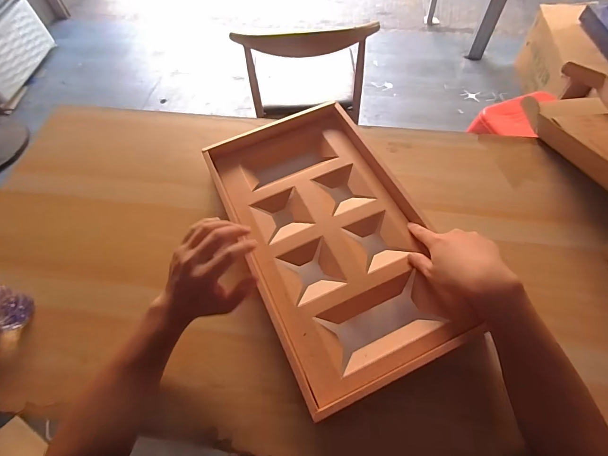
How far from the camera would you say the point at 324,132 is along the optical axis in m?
0.653

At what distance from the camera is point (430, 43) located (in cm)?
193.2

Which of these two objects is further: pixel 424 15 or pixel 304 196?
pixel 424 15

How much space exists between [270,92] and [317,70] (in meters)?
0.217

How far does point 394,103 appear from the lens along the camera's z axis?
1.819 metres

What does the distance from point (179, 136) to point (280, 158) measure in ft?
0.855

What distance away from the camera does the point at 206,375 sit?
46.8 centimetres

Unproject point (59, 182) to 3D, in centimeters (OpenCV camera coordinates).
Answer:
(-49.6, -9.3, 67.1)

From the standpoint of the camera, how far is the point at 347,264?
0.501 m

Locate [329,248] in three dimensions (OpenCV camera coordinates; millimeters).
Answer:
(39, 32, 513)

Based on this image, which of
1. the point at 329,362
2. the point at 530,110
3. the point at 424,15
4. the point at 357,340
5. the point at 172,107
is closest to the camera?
the point at 329,362

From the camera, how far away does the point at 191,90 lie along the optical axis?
78.35 inches

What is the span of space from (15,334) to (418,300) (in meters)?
0.622

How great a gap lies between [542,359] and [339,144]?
0.445 meters

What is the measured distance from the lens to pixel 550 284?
55.8 cm

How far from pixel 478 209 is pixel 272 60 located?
3.501ft

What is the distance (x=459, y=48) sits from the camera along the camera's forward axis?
75.51 inches

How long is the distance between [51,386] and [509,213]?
803 mm

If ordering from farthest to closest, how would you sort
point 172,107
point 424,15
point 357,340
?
point 424,15 → point 172,107 → point 357,340

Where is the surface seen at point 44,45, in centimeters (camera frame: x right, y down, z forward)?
(-168.6, -118.3, 214.6)

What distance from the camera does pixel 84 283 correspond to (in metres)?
0.718

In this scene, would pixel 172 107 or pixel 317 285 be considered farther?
pixel 172 107

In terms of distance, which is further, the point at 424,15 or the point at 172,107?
the point at 424,15
